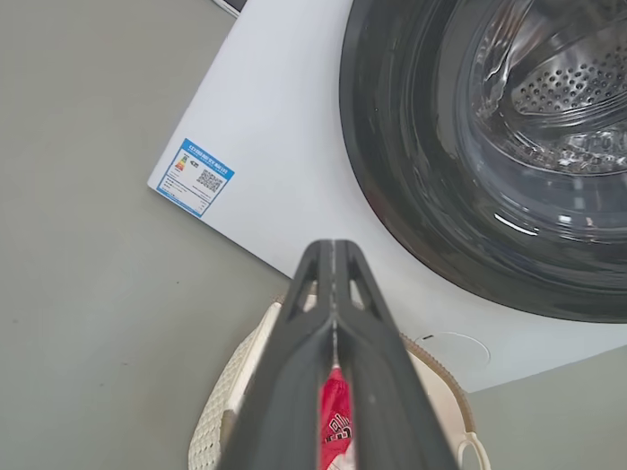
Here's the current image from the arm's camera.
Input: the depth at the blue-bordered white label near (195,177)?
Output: about 53.6 centimetres
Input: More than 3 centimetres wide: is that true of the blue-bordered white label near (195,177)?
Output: yes
